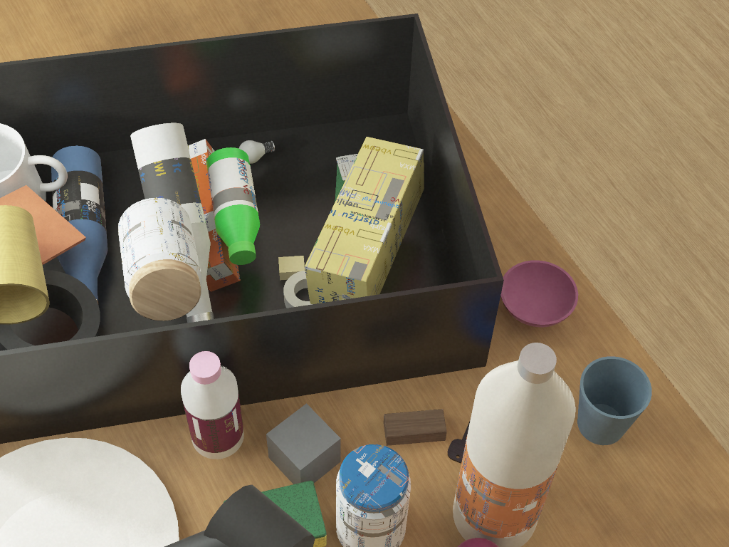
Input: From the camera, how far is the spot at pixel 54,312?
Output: roughly 131 cm
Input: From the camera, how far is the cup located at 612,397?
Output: roughly 124 cm
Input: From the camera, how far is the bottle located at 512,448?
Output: roughly 97 cm
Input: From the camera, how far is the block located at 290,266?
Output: roughly 134 cm
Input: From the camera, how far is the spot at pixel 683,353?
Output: roughly 213 cm
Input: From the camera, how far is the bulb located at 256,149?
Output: roughly 143 cm
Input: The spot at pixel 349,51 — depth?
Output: roughly 139 cm
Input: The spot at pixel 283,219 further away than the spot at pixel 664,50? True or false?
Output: false
